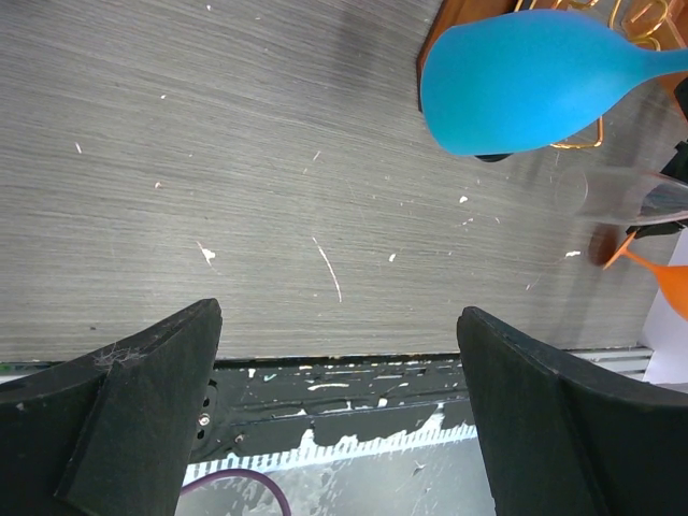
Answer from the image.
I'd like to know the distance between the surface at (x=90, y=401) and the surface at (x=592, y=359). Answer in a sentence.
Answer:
My estimate is 80 cm.
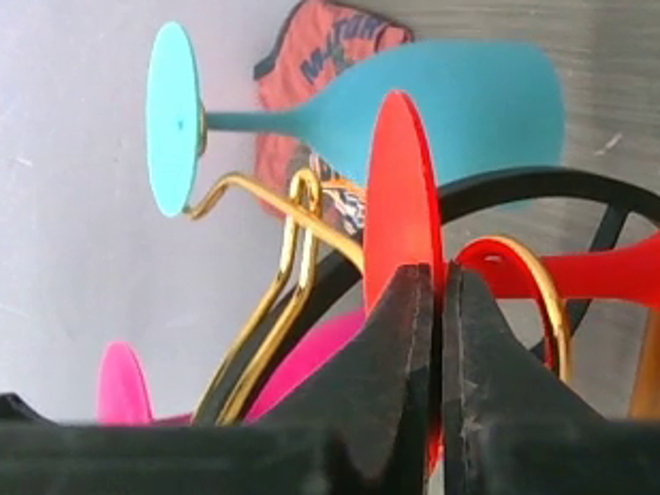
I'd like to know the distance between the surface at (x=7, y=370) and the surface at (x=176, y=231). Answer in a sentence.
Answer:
My estimate is 20 cm.
